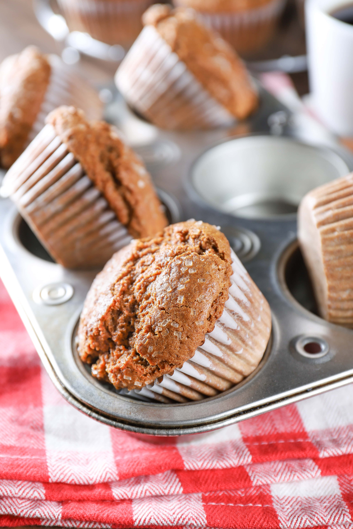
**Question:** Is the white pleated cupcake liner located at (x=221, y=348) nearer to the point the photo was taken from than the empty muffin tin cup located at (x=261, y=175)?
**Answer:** yep

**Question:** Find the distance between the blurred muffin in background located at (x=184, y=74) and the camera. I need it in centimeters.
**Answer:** Approximately 39 centimeters.

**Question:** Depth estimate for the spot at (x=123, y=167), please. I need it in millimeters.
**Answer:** 313 millimeters.

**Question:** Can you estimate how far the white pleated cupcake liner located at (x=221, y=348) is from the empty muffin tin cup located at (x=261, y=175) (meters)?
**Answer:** Somewhere around 0.18 meters.

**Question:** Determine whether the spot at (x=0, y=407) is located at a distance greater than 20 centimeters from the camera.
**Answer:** yep

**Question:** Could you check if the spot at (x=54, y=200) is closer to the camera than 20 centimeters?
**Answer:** nope

